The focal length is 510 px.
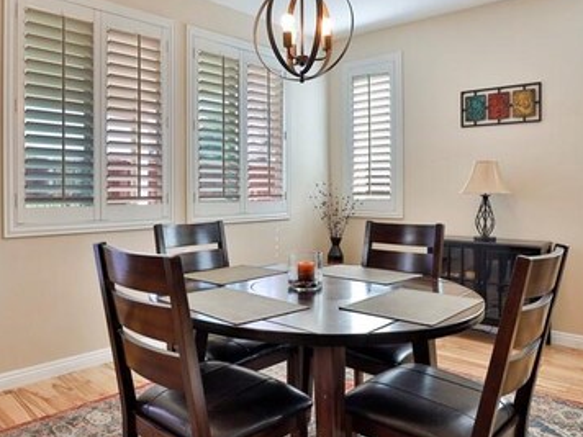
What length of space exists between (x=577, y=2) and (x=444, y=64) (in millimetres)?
993

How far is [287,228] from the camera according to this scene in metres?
4.68

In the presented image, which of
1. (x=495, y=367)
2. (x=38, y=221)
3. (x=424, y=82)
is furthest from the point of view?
(x=424, y=82)

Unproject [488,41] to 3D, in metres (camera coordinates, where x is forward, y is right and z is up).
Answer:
(4.26, 1.56, 1.42)

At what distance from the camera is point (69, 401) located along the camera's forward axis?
8.98 feet

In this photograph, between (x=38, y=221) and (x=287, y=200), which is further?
(x=287, y=200)

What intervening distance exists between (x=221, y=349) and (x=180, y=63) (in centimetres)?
228

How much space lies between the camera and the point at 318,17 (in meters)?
2.10

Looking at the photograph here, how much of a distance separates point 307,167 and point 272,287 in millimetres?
2877

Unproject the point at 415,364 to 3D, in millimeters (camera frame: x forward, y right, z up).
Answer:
(2167, 487, -585)

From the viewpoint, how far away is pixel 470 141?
4394 mm

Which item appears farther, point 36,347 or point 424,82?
point 424,82

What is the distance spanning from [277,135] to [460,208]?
65.6 inches

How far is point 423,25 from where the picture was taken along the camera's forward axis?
180 inches

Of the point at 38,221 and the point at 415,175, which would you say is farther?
the point at 415,175

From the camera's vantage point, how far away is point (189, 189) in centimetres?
378

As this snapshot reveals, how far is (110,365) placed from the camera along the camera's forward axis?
3.32 meters

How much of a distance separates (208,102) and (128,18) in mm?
868

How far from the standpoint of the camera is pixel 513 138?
165 inches

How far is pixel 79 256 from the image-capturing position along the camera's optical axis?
3.17m

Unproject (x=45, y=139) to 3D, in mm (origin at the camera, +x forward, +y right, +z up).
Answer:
(2920, -1483, 472)

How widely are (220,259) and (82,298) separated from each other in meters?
1.10

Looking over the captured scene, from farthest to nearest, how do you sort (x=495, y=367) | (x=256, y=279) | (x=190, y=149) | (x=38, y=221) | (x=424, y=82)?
(x=424, y=82), (x=190, y=149), (x=38, y=221), (x=256, y=279), (x=495, y=367)
